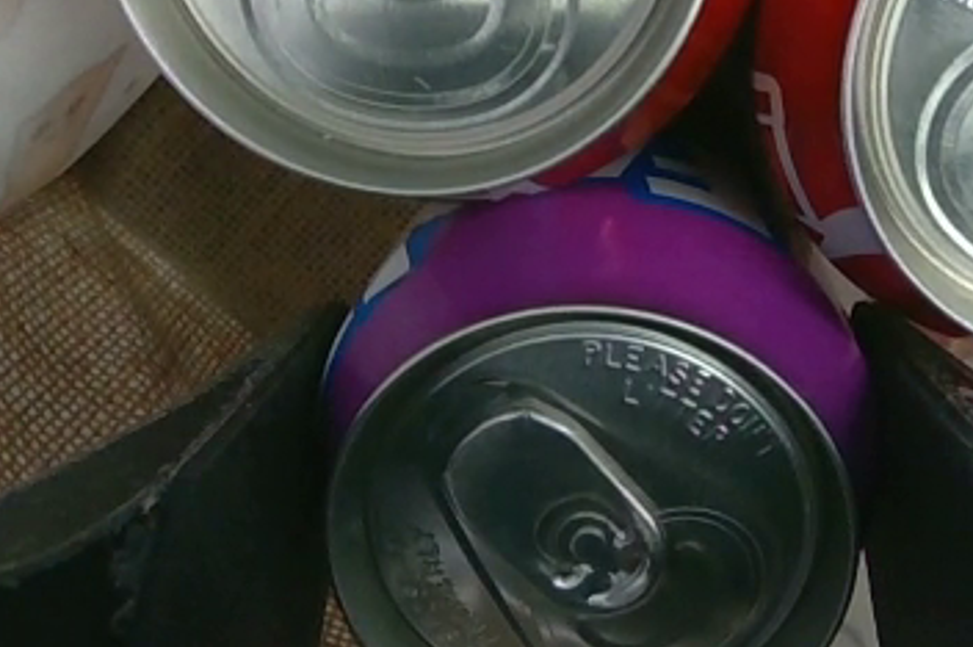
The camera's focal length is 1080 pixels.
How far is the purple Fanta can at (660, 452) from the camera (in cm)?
10.7
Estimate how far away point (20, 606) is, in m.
0.060
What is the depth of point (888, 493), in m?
0.115
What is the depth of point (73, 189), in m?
0.201
